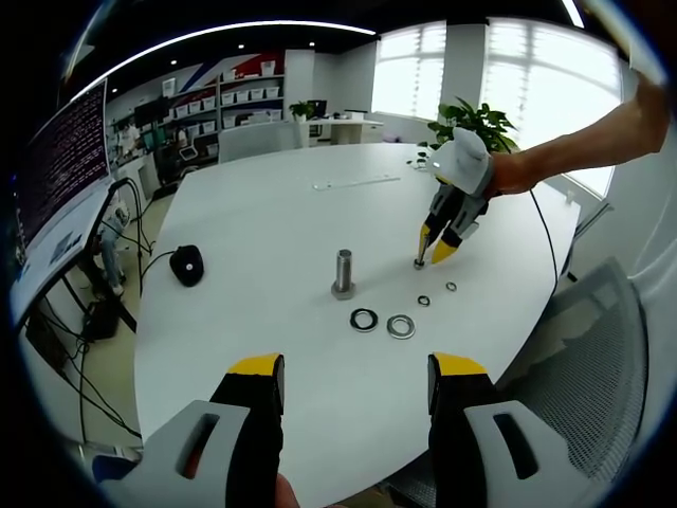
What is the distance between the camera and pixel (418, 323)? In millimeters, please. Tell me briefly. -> In this image, the depth of pixel (418, 323) is roughly 273 millimeters.
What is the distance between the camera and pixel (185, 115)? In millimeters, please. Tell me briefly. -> In this image, the depth of pixel (185, 115) is roughly 2741 millimeters.
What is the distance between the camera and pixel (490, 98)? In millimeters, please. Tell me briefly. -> In this image, the depth of pixel (490, 98) is roughly 1821 millimeters.
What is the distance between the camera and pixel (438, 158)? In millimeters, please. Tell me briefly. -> In this image, the depth of pixel (438, 158) is roughly 246 millimeters.
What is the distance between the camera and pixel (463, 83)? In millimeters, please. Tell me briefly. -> In this image, the depth of pixel (463, 83) is roughly 1995 millimeters.
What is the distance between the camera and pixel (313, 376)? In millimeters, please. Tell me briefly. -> In this image, the depth of pixel (313, 376) is roughly 214 millimeters.
